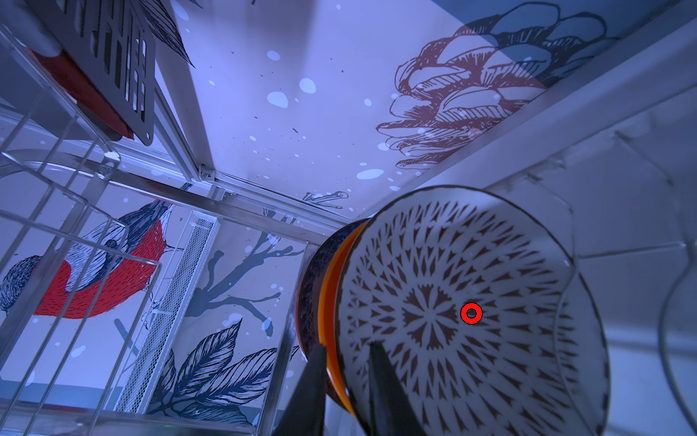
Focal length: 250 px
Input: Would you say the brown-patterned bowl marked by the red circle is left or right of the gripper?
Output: right
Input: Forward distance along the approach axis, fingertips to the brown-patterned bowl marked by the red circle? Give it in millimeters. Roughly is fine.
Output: approximately 39 mm
